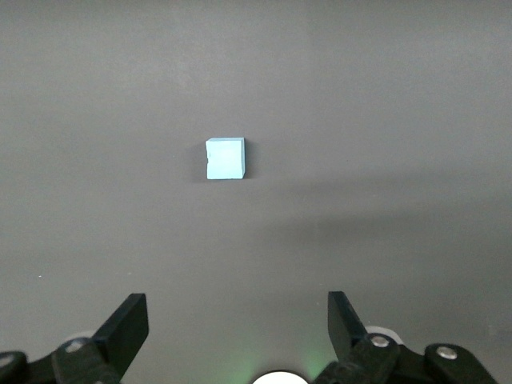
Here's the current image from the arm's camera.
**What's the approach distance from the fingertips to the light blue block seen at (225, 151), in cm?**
35 centimeters

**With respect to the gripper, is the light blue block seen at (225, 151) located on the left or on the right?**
left

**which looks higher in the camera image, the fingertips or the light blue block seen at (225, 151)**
the light blue block seen at (225, 151)

